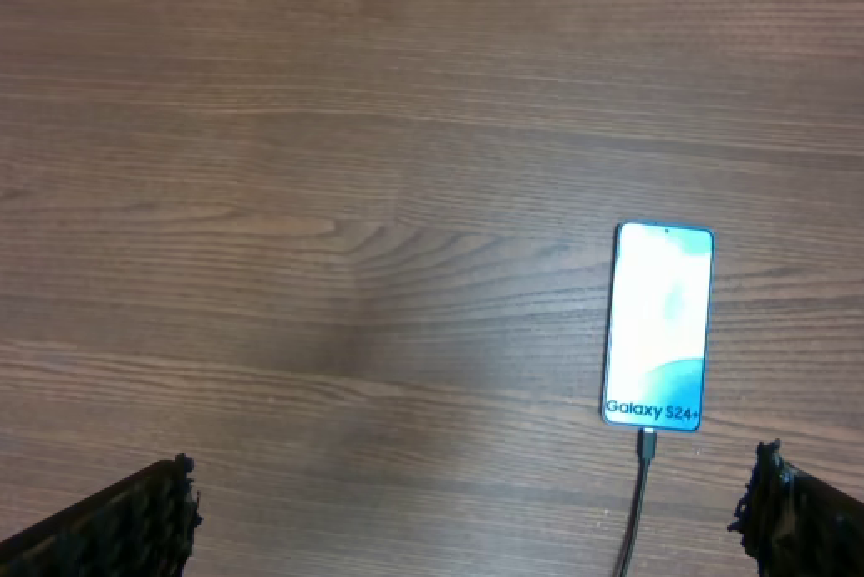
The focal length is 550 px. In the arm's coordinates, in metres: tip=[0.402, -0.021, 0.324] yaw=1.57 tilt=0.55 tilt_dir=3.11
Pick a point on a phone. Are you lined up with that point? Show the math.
Phone: pixel (664, 251)
Spot straight below the gripper: (444, 384)
Offset right in the image ≈ 0.170 m
Offset up in the image ≈ 0.104 m
Image right, in the arm's axes = (cos(yaw), sin(yaw)) = (cos(1.57), sin(1.57)) = (0.001, 1.000)
Image up, in the arm's axes = (-sin(yaw), cos(yaw)) = (-1.000, 0.001)
Move = offset right · image right + offset up · image up = 0.170 · (0.001, 1.000) + 0.104 · (-1.000, 0.001) = (-0.104, 0.170) m
Goal = tip + move = (0.402, -0.021) + (-0.104, 0.170) = (0.298, 0.149) m
Distance to move = √((-0.104)² + 0.170²) = 0.199 m
Lined up (within 0.02 m)? 0.199 ≥ 0.02, so no
